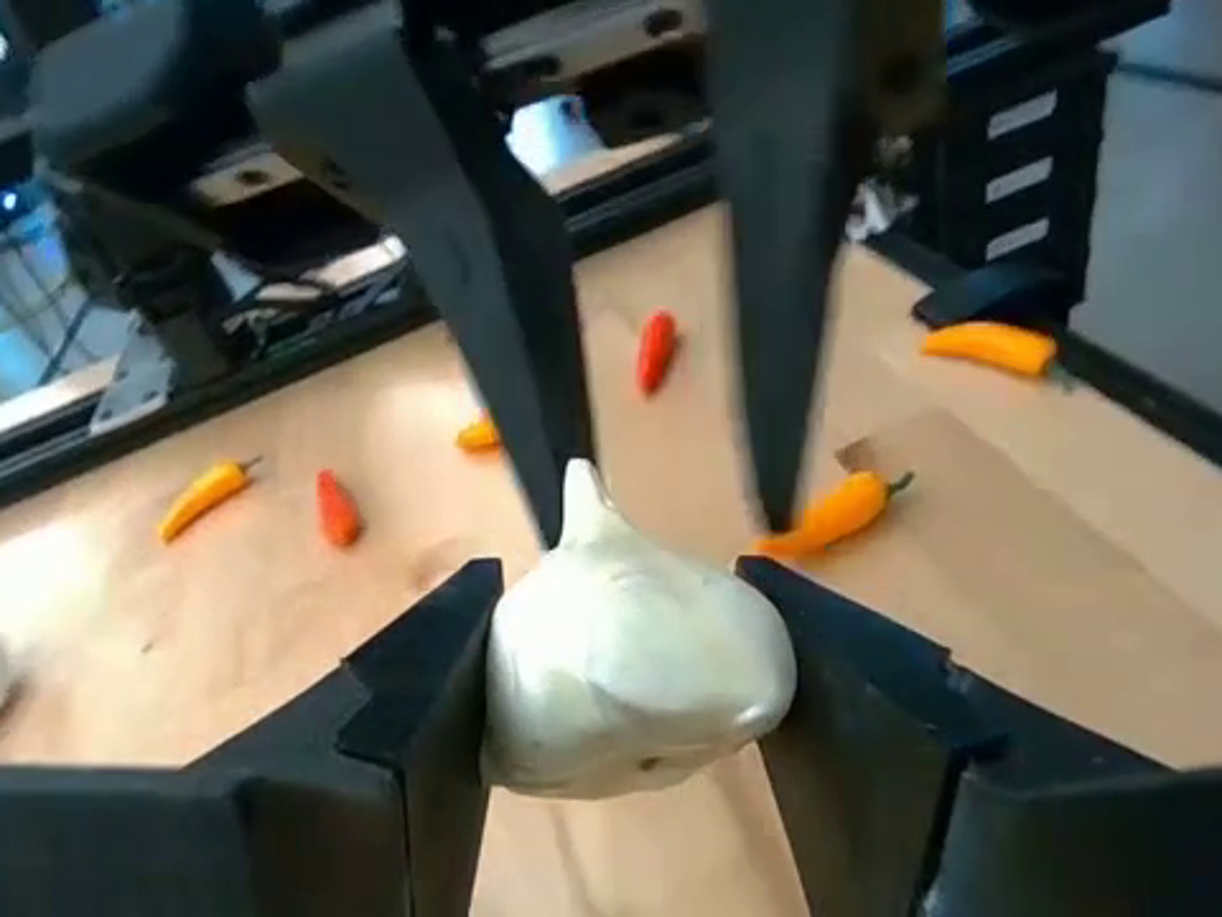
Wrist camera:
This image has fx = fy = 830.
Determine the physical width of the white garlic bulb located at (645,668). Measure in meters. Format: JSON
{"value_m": 0.031}
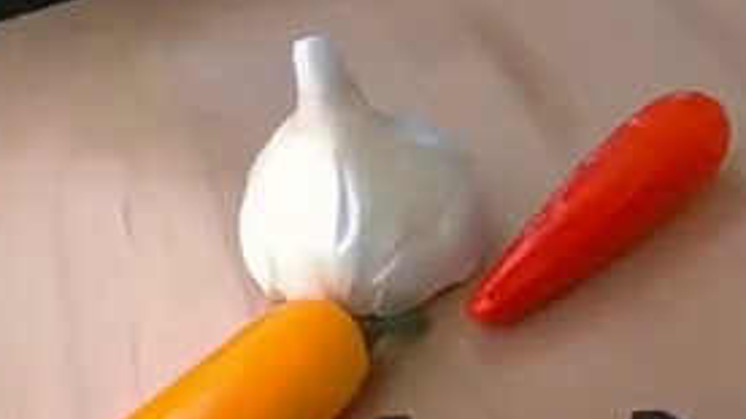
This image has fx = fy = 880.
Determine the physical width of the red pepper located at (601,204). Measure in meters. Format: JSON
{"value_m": 0.015}
